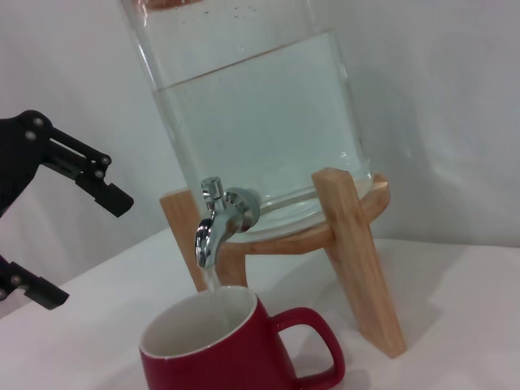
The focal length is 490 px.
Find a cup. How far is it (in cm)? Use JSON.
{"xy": [187, 336], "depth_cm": 34.1}
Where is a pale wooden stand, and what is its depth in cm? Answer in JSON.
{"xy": [345, 239], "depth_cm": 33.9}
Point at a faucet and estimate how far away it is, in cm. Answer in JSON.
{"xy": [233, 209], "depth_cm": 34.6}
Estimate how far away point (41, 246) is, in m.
1.37
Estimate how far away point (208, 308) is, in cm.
34.7
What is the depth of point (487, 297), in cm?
39.2
